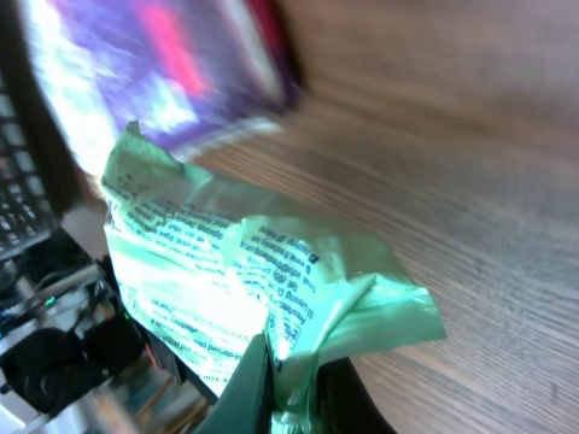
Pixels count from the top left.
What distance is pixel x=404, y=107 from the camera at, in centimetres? Its depth is about 15 cm.
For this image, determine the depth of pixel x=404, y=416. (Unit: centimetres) About 23 cm from the camera.
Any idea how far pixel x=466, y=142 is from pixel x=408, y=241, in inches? About 2 in.
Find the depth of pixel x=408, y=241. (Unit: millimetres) Close to 179 mm.
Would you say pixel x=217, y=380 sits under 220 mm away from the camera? yes
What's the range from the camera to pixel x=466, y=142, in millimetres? 142 mm.
